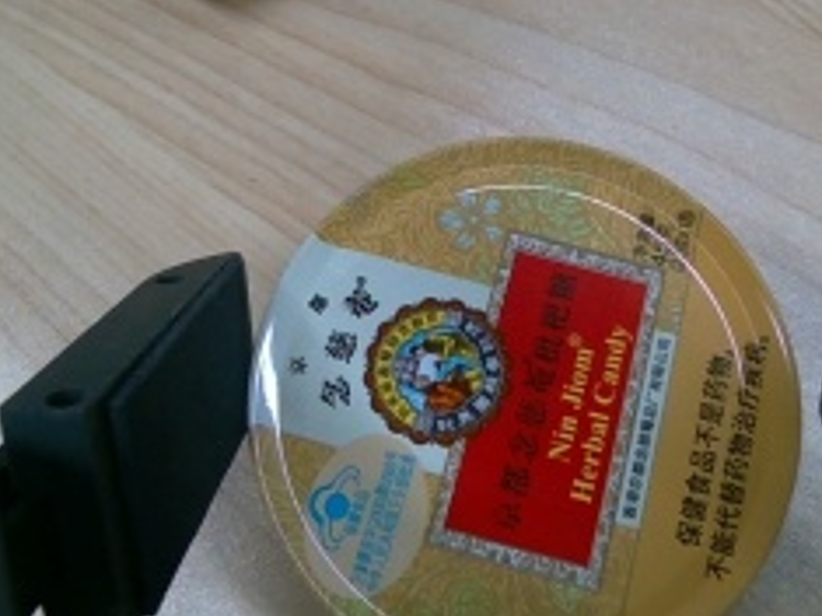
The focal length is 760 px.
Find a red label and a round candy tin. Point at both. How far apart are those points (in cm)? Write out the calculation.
Red label: pixel (526, 502), depth ≈ 9.3 cm
Round candy tin: pixel (526, 383), depth ≈ 9.8 cm
Gap across the image ≈ 1.4 cm
Depth gap = 9.8 - 9.3 = 0.5 cm
Total distance = sqrt(gap across the image^2 + depth gap^2) = sqrt(1.4^2 + 0.5^2) = 1.5 cm
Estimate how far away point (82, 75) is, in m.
0.13
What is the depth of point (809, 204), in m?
0.13
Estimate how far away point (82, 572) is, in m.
0.06
